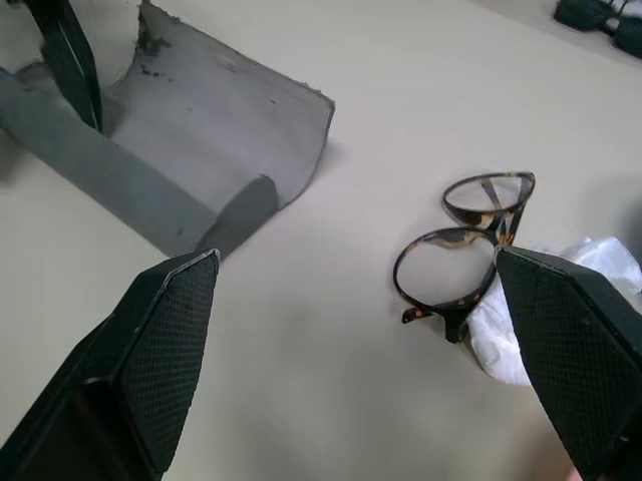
The distance between the lens and the point at x=550, y=385 is 3 inches.
The camera is separated from the point at x=250, y=237 by 8 inches.
In this image, the depth of the point at x=526, y=251 is roughly 4 inches.
The point at x=115, y=328 and the point at x=196, y=241 are 4 inches apart.
